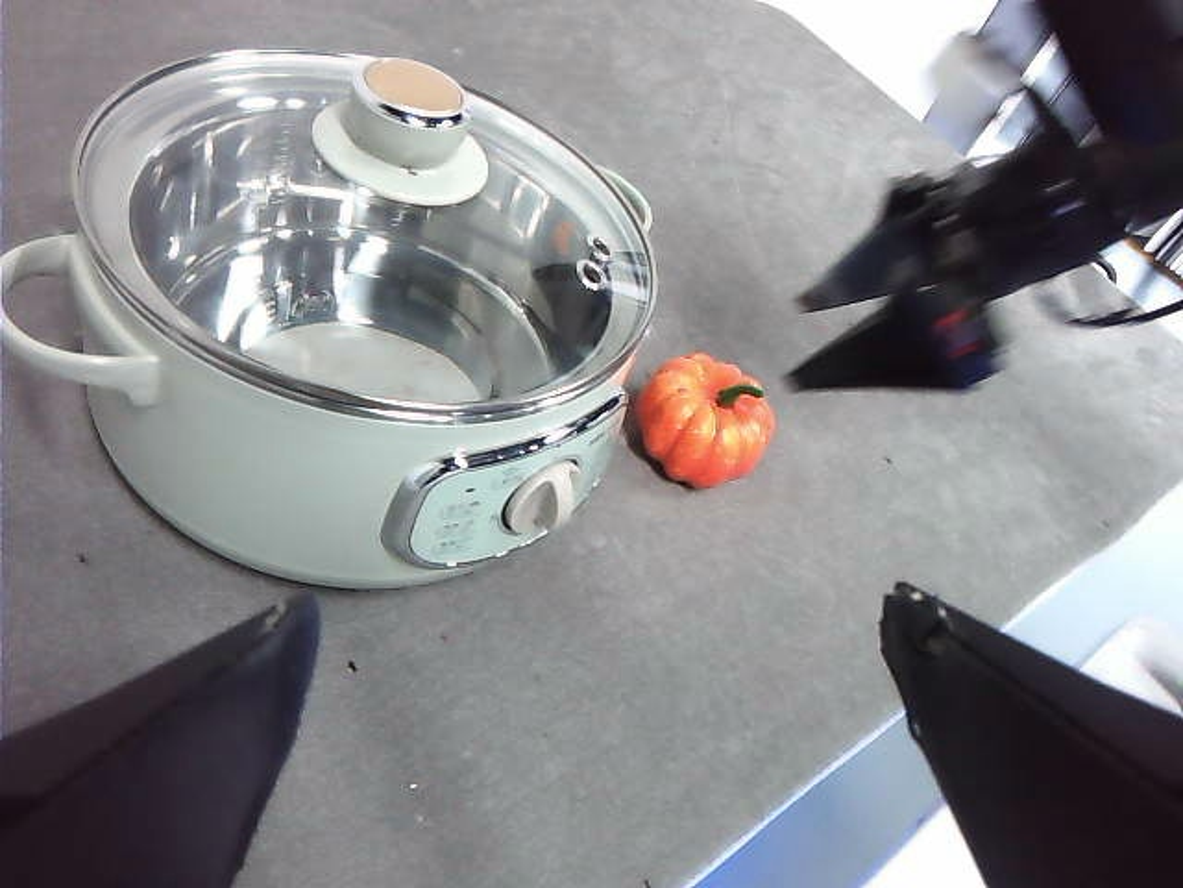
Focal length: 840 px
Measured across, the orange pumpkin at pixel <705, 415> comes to 80 mm.
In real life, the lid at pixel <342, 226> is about 245 mm long.
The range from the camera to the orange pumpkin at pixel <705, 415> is 487 mm.
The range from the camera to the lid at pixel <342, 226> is 444 mm.
